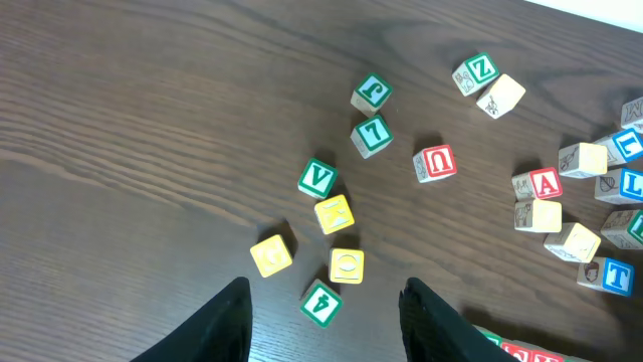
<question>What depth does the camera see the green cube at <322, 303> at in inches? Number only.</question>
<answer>11.6</answer>
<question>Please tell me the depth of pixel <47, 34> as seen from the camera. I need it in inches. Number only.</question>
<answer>13.9</answer>
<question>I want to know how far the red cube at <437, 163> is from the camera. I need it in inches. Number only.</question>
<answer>12.8</answer>
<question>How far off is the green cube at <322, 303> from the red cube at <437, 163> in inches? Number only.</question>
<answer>6.9</answer>
